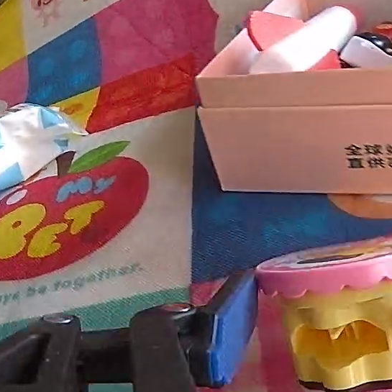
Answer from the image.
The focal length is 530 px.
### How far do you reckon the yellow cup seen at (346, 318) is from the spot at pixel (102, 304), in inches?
~6.3 in

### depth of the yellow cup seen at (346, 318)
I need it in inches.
~4.6 in

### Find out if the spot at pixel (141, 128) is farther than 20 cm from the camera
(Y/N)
Y

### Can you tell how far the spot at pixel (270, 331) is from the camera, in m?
~0.206 m

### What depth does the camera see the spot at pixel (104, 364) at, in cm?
~9.3 cm

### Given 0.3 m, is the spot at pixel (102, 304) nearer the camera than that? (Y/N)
Y

